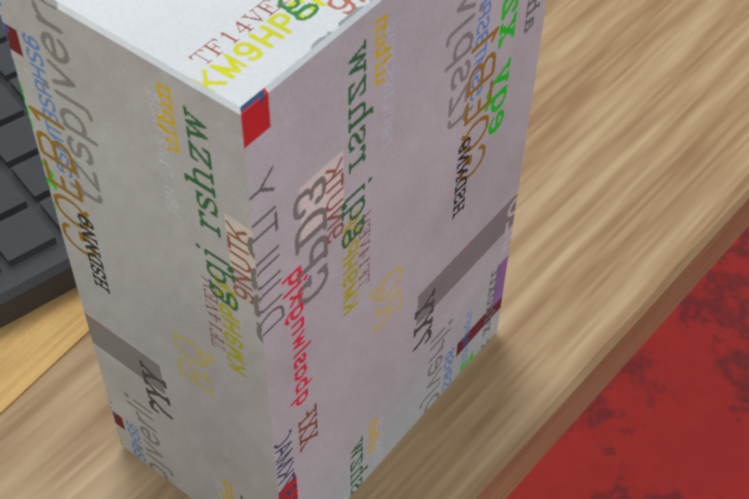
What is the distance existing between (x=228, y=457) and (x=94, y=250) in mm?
64

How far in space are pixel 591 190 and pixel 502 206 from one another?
0.102 metres

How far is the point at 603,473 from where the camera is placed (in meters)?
1.152

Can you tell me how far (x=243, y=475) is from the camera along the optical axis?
30.6 cm

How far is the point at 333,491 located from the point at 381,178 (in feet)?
0.358

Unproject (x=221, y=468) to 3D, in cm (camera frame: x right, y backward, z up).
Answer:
(-3.9, -31.3, -5.6)

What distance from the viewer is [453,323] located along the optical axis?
344 mm

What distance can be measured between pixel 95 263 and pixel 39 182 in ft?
0.413

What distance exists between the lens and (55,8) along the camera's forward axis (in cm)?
21.8

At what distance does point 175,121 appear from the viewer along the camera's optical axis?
0.216 m

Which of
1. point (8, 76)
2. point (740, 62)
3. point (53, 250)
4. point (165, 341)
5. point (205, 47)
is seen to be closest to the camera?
point (205, 47)

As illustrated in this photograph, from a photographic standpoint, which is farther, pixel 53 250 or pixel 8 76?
pixel 8 76

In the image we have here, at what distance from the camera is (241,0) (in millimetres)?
218

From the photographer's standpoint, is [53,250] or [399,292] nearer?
[399,292]

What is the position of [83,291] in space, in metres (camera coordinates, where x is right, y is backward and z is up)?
(-0.070, -0.297, -0.010)

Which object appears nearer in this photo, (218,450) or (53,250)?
(218,450)

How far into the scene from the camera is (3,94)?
0.422m

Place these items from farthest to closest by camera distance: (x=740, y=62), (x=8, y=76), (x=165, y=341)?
(x=740, y=62), (x=8, y=76), (x=165, y=341)

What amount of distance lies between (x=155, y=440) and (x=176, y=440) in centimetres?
1.3

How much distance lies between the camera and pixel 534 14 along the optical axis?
281 millimetres

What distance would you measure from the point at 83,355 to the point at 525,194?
156 millimetres

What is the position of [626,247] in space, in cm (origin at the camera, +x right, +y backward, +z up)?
(8.3, -40.5, 0.1)

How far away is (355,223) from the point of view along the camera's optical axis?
0.846 feet
